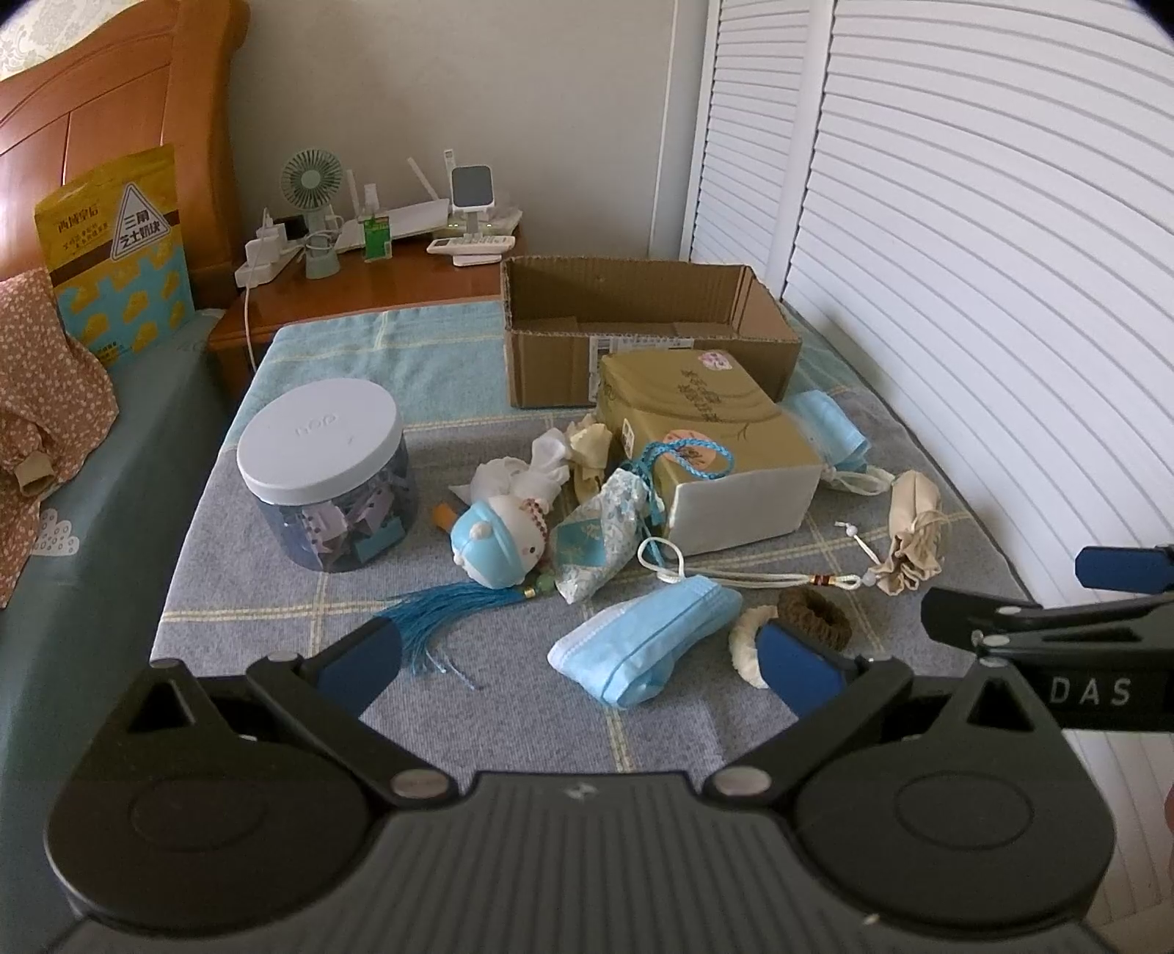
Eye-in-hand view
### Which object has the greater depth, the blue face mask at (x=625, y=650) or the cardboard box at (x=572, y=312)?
the cardboard box

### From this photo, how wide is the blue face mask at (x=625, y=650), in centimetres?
about 3.8 centimetres

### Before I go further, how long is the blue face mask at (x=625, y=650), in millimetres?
about 78 millimetres

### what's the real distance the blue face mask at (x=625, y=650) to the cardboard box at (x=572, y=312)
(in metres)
about 0.348 metres

